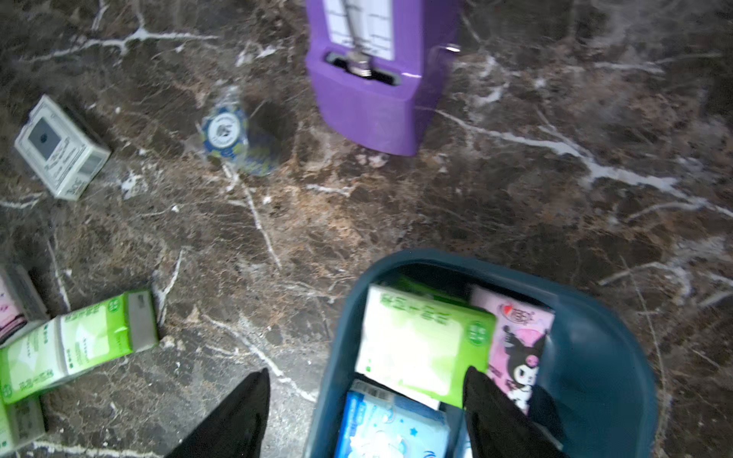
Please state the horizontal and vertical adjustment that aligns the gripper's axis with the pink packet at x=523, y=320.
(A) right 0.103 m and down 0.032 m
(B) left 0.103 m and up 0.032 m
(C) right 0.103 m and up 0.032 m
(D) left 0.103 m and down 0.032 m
A
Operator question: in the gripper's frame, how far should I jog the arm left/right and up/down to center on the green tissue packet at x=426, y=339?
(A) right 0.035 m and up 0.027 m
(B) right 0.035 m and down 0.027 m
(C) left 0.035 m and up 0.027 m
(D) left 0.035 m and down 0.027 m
B
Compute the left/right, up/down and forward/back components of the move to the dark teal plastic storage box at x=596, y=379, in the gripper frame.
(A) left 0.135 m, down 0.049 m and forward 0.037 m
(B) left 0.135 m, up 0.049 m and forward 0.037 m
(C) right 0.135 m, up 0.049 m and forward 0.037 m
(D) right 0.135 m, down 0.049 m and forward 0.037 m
D
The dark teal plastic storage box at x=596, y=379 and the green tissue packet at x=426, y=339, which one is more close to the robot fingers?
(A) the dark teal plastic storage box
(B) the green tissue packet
B
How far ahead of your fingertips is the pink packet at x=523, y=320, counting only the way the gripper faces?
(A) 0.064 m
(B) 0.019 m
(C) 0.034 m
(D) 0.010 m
A
